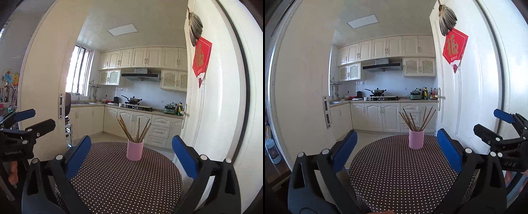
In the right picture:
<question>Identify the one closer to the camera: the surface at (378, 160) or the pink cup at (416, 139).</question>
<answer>surface at (378, 160)</answer>
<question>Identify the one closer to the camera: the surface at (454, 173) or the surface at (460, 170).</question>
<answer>surface at (460, 170)</answer>
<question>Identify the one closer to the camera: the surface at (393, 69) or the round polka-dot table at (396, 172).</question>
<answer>round polka-dot table at (396, 172)</answer>
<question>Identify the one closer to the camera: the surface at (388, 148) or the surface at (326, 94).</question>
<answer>surface at (326, 94)</answer>
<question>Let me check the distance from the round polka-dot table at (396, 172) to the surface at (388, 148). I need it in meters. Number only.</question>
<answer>0.192</answer>
